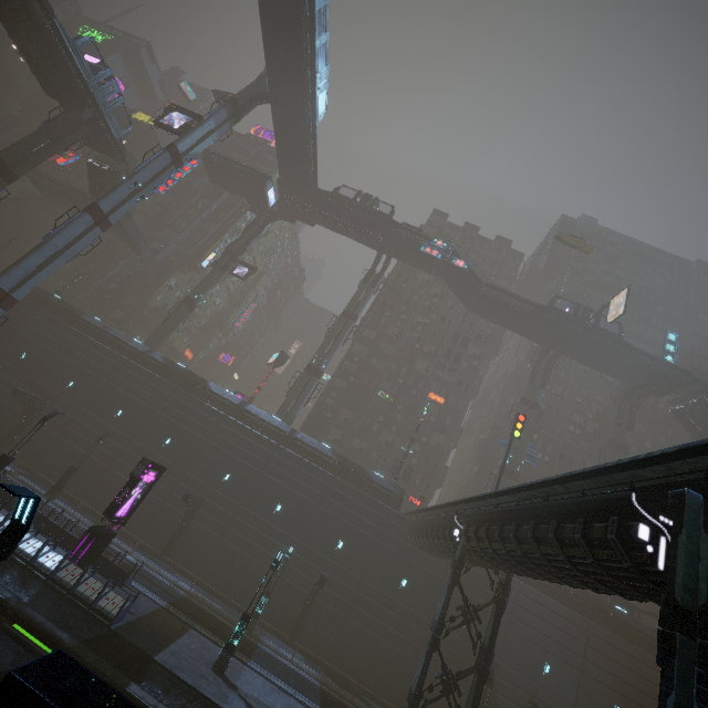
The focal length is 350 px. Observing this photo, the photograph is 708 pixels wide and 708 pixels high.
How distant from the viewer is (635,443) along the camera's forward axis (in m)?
48.2

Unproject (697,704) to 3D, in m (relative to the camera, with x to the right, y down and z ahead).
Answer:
(5.87, 5.99, 6.05)

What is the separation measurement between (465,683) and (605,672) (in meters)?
11.4

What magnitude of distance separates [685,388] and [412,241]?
35.7m

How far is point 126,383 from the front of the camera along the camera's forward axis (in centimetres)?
3497

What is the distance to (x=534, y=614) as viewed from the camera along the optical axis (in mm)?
28984

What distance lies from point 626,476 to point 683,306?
7141 cm

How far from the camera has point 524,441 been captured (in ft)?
131

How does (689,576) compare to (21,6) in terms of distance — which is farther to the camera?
(21,6)

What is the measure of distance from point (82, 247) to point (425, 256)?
117 feet

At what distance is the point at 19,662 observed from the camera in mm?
12461

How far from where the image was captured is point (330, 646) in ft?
89.1

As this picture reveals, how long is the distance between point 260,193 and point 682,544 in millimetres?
54203

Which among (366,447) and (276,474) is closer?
(276,474)

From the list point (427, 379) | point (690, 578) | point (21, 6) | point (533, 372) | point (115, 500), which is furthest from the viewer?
point (427, 379)

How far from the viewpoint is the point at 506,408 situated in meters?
58.7

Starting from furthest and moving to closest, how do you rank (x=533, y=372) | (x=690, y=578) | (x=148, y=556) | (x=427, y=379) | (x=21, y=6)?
(x=427, y=379) > (x=533, y=372) > (x=21, y=6) > (x=148, y=556) > (x=690, y=578)

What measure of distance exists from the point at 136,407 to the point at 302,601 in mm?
22926

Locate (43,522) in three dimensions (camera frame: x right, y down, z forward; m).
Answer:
(-17.67, 9.61, 20.16)

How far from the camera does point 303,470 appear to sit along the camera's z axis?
107 ft

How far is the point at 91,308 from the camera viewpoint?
49.1 metres

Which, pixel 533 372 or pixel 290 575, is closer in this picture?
pixel 290 575

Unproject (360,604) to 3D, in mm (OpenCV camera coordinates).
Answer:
(487, 20062, 28344)
